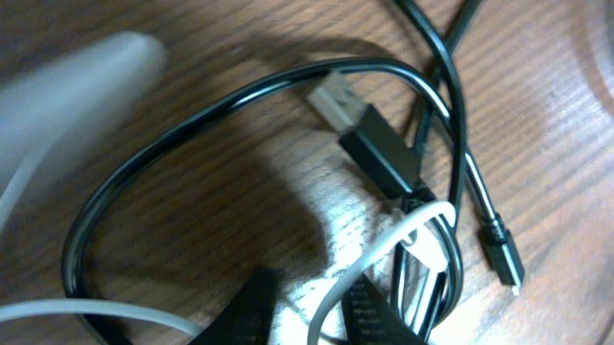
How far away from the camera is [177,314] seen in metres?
0.094

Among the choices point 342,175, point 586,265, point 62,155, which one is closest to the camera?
point 62,155

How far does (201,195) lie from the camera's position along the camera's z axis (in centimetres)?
9.0

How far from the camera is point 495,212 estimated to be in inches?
4.51

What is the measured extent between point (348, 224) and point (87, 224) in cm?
7.5

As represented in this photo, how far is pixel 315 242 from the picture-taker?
0.336 ft

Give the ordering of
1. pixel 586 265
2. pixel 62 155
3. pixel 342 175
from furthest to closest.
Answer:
pixel 586 265 → pixel 342 175 → pixel 62 155

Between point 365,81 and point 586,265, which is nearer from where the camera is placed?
point 365,81

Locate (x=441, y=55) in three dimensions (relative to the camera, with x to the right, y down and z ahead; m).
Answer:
(0.041, -0.037, 0.097)

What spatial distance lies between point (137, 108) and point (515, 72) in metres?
0.127

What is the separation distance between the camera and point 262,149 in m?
0.093

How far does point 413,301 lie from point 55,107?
122 mm

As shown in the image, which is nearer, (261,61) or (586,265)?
(261,61)

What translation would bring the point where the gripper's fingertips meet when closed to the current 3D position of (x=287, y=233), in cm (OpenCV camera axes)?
(-0.6, -1.5, 0.4)

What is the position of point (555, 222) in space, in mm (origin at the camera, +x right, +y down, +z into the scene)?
(106, 21, 132)

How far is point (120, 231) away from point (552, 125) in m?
0.157

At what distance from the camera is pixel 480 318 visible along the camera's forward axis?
0.426 ft

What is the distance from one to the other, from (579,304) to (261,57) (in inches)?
7.08

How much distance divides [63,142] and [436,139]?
111 millimetres

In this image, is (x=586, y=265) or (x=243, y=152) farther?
(x=586, y=265)

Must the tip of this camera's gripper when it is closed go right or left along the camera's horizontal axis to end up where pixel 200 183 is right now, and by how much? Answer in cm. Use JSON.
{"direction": "left", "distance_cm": 3.0}

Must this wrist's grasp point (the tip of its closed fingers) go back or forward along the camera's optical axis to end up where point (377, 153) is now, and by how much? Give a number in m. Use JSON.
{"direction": "back", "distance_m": 0.019}

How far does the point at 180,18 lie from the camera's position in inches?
3.19

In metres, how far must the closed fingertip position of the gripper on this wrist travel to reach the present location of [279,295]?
0.013

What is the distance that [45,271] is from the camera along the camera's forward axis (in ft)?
0.271

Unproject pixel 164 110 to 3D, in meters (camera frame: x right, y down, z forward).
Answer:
(-0.039, -0.017, 0.084)

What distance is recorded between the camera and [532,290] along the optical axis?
13.6 cm
